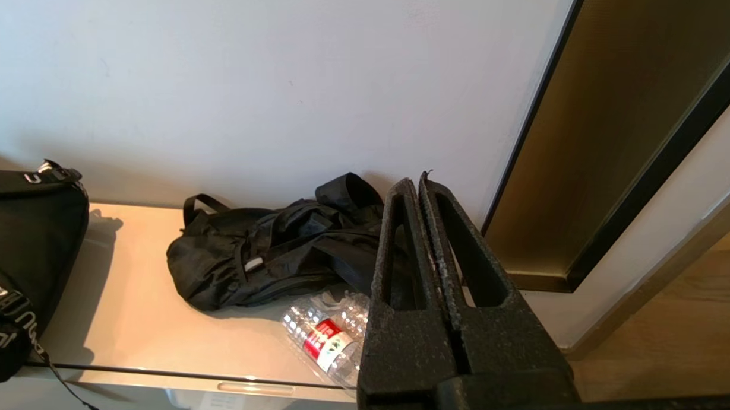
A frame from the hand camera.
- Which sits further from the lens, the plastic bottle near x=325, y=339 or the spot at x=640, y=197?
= spot at x=640, y=197
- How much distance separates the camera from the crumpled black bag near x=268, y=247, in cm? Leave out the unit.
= 66.2
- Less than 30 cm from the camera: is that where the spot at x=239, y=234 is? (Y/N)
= N
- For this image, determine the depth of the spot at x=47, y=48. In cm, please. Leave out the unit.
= 58.2
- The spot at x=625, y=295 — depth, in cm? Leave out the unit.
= 102.3
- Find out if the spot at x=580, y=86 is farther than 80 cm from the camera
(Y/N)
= N
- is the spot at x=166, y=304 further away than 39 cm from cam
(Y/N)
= Y
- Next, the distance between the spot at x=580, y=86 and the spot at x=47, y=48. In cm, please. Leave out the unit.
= 81.0
